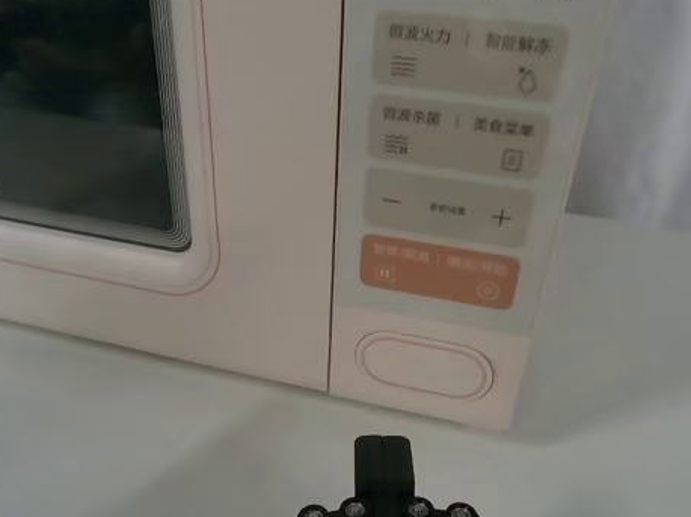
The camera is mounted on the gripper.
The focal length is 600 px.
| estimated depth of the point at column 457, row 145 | 0.197 meters. |
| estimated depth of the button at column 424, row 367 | 0.248 meters. |
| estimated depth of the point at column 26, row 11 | 0.220 meters. |
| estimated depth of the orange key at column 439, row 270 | 0.223 meters. |
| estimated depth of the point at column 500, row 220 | 0.207 meters. |
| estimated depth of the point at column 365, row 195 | 0.215 meters. |
